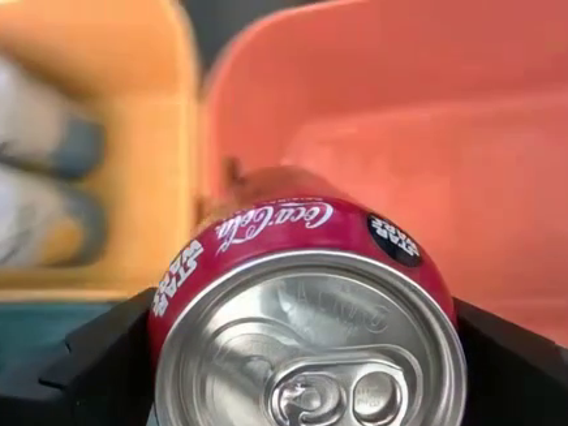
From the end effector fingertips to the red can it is 1 inch.
